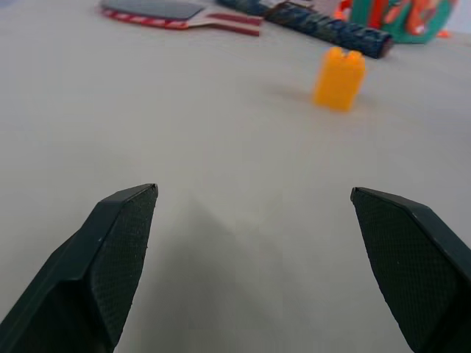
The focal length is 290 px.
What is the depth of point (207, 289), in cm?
9.9
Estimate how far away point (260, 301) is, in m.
0.098
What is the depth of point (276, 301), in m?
0.099
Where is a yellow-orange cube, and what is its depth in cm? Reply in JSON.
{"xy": [339, 79], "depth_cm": 23.3}
